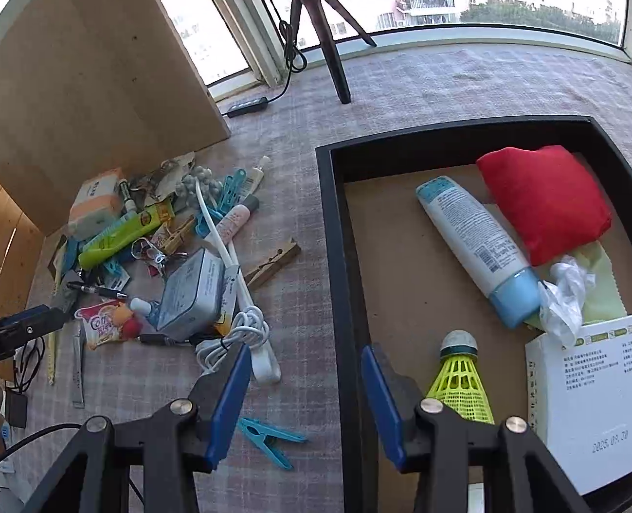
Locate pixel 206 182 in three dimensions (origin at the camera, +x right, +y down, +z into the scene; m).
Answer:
(-0.115, -0.080, 0.296)

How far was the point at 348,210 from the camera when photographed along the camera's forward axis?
0.267 m

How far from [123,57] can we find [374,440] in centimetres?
49.7

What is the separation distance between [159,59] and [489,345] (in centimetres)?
46.5

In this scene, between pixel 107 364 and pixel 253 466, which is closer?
pixel 253 466

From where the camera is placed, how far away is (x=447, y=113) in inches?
11.83

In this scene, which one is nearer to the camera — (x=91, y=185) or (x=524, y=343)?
(x=524, y=343)

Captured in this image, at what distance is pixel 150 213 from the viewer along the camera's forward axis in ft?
1.116

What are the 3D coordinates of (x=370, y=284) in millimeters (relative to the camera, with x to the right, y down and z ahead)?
(43, 21, 231)

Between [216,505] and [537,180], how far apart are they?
0.369 m

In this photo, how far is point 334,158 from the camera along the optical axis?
0.258 m

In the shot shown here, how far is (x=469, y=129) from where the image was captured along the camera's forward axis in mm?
228

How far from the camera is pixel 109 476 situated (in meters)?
0.045

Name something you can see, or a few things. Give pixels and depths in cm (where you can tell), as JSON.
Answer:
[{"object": "white tube", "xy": [474, 243], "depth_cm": 19.4}, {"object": "red pouch", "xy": [543, 201], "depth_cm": 17.3}, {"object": "white carton", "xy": [597, 400]}, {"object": "shuttlecock", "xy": [460, 380], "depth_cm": 15.0}]

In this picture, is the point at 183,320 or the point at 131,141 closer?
the point at 183,320

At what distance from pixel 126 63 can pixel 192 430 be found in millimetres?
431

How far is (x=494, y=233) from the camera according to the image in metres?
0.191

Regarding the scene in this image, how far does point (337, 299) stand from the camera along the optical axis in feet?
0.611
